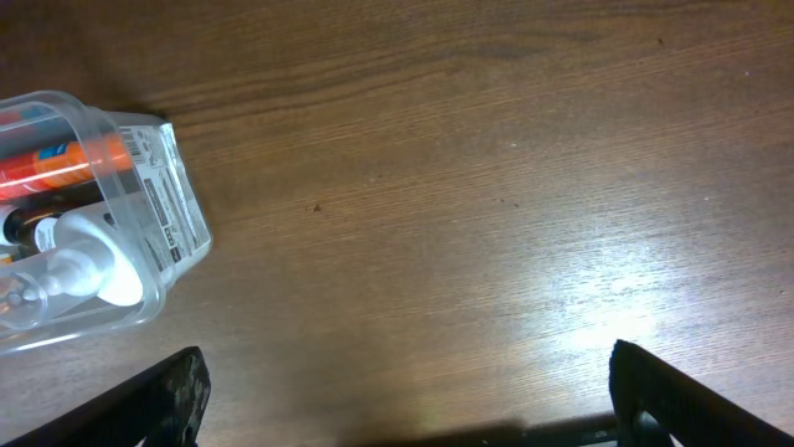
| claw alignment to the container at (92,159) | 156 mm to the left, then 15 mm up |
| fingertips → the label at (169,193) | 231 mm |
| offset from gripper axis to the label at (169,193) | 149 mm to the left, then 21 mm down |
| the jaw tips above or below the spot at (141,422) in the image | above |
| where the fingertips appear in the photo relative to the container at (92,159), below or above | below |
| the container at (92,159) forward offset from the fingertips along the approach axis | 127 mm |
